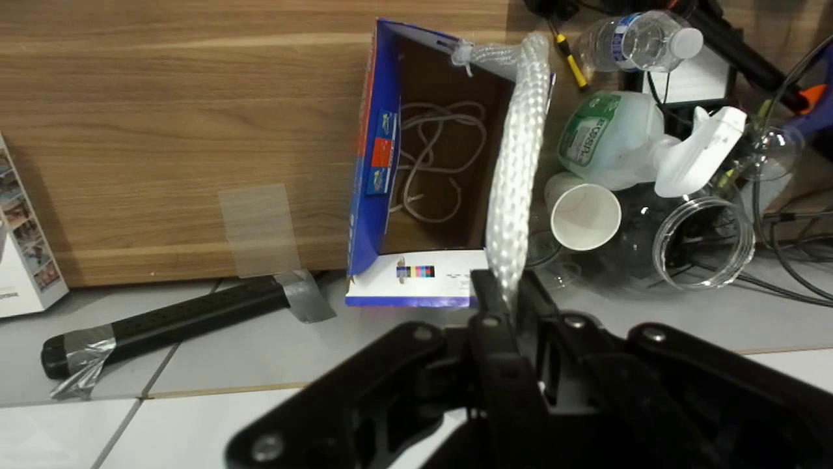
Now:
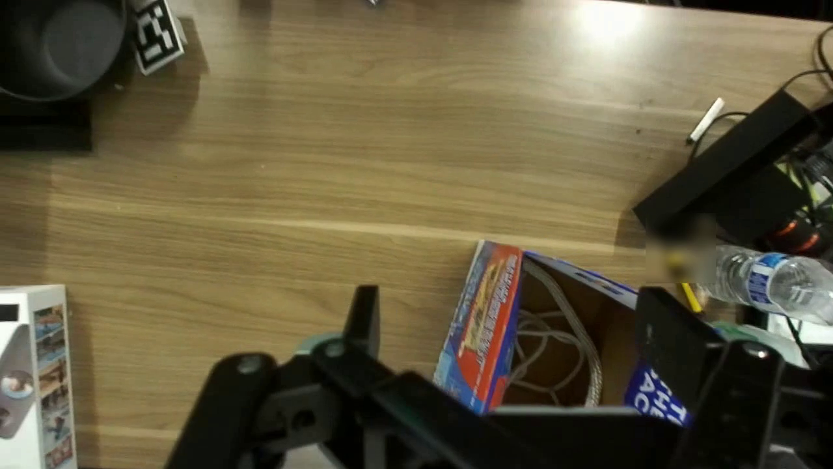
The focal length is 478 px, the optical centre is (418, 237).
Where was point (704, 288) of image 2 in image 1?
[589, 63]
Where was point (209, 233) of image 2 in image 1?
[120, 64]
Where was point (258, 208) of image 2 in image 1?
[160, 32]
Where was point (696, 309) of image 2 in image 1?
[581, 84]
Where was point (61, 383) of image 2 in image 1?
[27, 218]
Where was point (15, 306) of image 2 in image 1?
out of view
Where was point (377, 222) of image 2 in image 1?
[279, 33]
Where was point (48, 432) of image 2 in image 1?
[29, 257]
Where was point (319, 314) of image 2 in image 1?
[245, 130]
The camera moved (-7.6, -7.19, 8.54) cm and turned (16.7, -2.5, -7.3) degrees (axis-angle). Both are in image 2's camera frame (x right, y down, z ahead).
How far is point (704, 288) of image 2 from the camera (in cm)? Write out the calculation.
Match in image 1: (589, 63)
Lens distortion: small
Without the rotation = (589, 63) rotated by (-16.7, 2.5, 7.3) degrees = (615, 231)
Parallax in x = 615 - 704 = -89 px
Pixels from centre = 615 - 418 = 197 px
Depth = (focal length * move right - pixels from centre * move ahead) / parallax = (478 * (-7.6) - 197 * 8.54) / (-89) = (-3632.8 - 1682.38) / (-89) = -5315.18 / (-89) = 59.7 cm
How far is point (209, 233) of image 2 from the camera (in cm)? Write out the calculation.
Match in image 1: (120, 64)
Lens distortion: small
Without the rotation = (120, 64) rotated by (-16.7, 2.5, 7.3) degrees = (180, 181)
Parallax in y = 181 - 233 = -52 px
Pixels from centre = 181 - 237 = -56 px
Depth = (focal length * move down - pixels from centre * move ahead) / parallax = (478 * (-7.19) - (-56) * 8.54) / (-52) = (-3436.82 - (-478.24)) / (-52) = -2958.58 / (-52) = 56.9 cm
